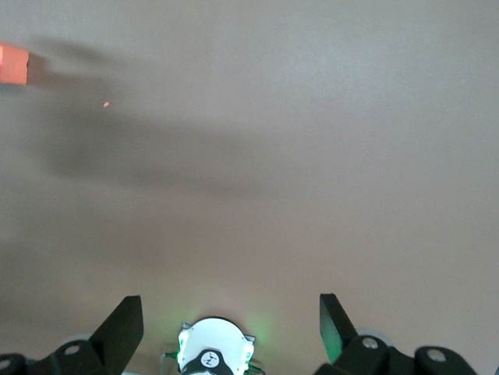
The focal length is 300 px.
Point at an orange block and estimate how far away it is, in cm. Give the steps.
Position in the image: (12, 56)
Endpoints: (14, 46), (14, 83)
Apparent size = 83 − 46 = 37 px
True size ≈ 6.8 cm
Distance from the camera = focal length × true size / apparent size = 300 × 6.8 / 37 = 55.1 cm
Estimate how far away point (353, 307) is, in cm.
70.4
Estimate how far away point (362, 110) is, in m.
0.564
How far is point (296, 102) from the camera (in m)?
0.571
